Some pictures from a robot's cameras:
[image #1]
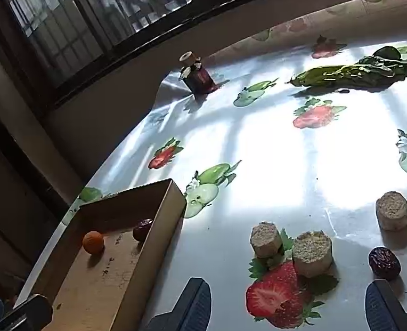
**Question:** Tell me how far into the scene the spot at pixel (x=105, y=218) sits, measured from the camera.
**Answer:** Depth: 0.48 metres.

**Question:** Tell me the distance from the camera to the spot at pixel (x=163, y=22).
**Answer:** I'd say 1.53 metres.

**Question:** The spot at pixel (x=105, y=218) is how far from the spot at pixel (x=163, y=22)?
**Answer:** Best guess: 1.32 metres.

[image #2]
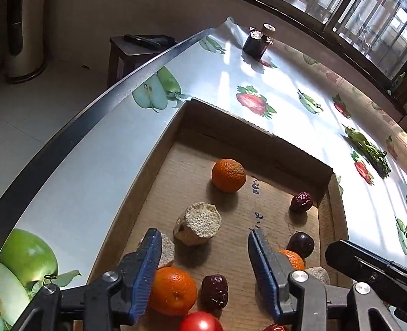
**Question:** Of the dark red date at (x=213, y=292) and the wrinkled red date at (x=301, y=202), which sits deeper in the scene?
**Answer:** The wrinkled red date is the more distant one.

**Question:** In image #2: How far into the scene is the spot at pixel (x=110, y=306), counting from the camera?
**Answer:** The spot at pixel (x=110, y=306) sits about 0.06 metres away.

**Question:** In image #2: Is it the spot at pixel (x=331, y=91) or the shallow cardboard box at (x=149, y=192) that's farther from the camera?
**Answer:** The spot at pixel (x=331, y=91).

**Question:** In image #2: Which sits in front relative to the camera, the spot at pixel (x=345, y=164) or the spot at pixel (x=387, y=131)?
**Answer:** The spot at pixel (x=345, y=164) is nearer the lens.

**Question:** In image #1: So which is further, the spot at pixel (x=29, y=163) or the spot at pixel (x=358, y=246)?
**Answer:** The farther one is the spot at pixel (x=29, y=163).

